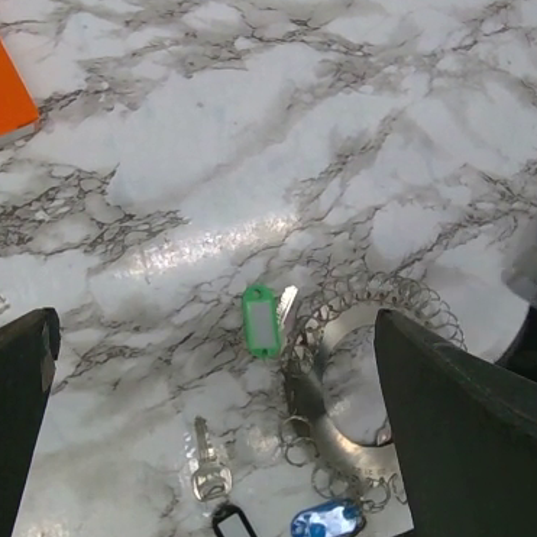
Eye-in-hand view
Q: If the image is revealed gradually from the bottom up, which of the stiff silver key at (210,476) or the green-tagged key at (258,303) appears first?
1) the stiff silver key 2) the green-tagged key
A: 1
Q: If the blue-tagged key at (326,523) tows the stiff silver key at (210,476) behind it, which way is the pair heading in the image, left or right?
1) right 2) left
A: 1
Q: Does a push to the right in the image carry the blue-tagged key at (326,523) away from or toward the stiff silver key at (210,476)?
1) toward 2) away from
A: 2
